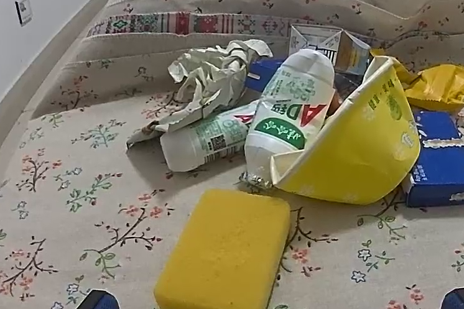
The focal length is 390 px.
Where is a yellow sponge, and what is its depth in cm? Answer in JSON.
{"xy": [216, 280], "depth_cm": 20.2}
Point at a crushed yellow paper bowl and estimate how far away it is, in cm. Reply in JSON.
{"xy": [364, 152], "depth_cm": 24.6}
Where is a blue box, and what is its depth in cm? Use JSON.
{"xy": [443, 176], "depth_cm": 26.6}
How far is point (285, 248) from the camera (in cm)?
25.3
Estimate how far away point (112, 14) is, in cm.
36.0
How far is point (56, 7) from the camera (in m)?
1.226
